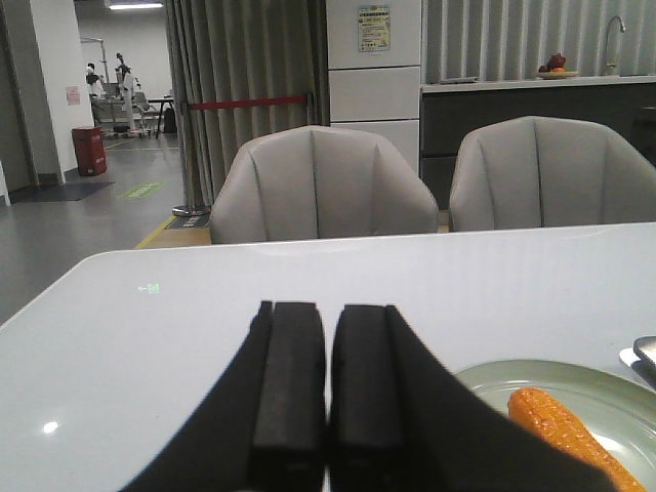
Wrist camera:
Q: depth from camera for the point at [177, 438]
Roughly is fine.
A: 3 inches
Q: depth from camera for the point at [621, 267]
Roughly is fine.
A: 28 inches
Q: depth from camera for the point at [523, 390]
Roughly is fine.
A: 15 inches
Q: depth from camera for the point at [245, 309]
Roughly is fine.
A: 25 inches
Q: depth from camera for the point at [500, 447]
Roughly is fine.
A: 3 inches
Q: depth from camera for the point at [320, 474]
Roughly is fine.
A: 3 inches
